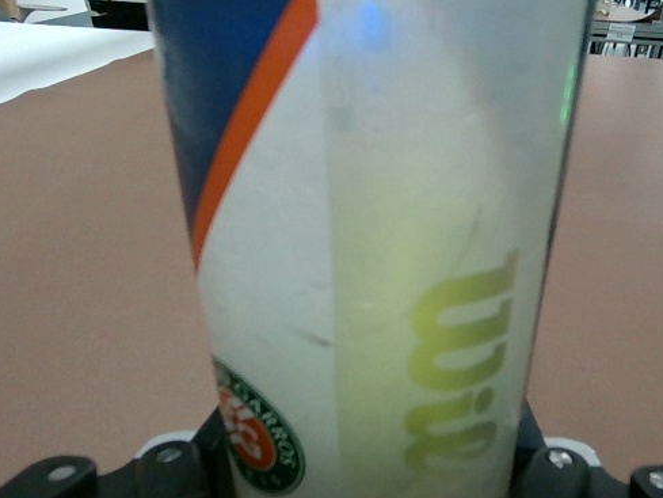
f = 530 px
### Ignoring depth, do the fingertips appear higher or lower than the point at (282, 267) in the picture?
lower

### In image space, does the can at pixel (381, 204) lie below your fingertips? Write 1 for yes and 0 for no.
0

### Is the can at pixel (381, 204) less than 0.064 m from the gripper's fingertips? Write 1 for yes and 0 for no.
0

